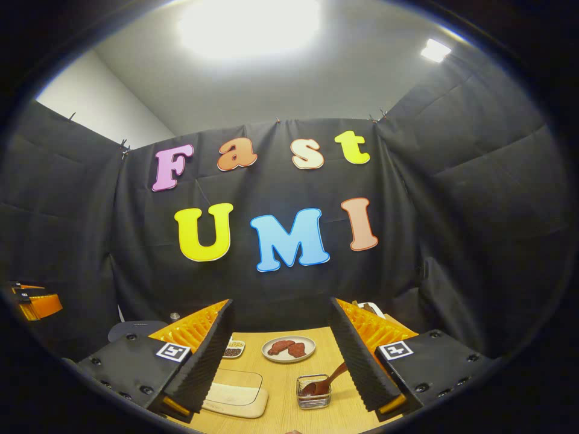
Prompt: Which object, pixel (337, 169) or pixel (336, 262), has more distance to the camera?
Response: pixel (337, 169)

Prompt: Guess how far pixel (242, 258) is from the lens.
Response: 898 millimeters

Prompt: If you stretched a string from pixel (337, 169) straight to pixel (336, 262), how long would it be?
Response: 585 millimeters

